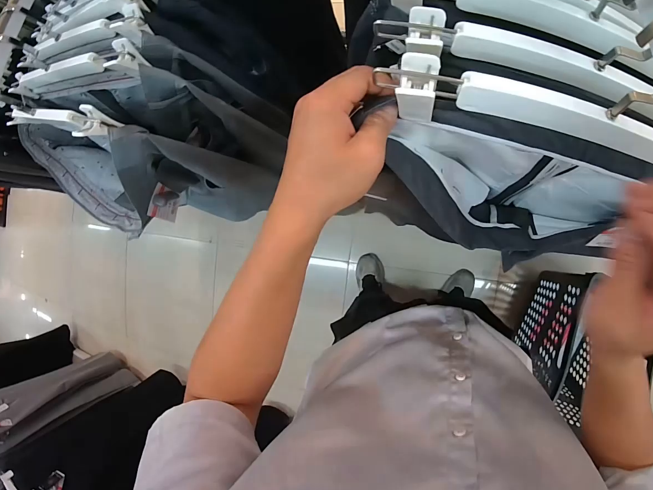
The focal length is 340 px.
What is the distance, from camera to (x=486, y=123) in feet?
0.67

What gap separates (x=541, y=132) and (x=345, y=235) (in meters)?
1.16

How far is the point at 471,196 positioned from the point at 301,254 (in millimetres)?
205

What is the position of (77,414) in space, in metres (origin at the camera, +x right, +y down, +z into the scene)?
(-1.139, 0.751, 1.084)

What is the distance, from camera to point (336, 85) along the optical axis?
0.20 metres

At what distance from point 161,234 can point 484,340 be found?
1.60 metres

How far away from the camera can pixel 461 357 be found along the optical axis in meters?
0.33

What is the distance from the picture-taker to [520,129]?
197 millimetres

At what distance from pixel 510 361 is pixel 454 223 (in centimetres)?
17.3

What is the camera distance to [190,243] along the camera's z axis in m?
1.53

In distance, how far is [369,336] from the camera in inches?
17.36

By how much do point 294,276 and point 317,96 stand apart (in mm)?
129

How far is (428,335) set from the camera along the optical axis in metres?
0.37

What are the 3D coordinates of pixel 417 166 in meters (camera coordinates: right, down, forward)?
(0.075, -0.066, 0.271)

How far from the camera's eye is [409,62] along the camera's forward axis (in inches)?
7.05

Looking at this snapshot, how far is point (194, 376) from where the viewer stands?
0.914 feet

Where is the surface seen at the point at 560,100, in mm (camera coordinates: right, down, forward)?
(134, -85, 150)
